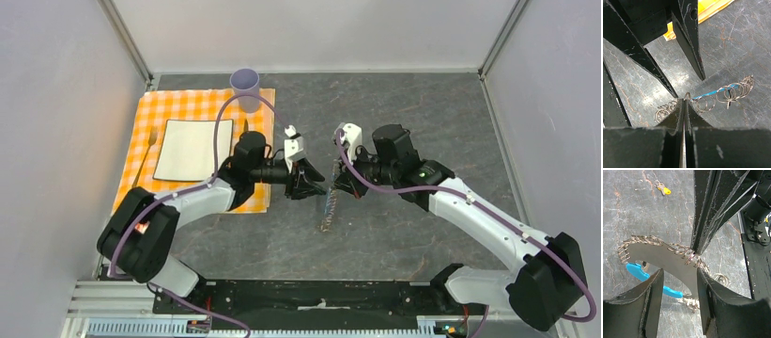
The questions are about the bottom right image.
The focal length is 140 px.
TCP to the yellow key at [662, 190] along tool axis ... 34.1 centimetres
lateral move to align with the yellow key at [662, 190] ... left: 5.5 centimetres
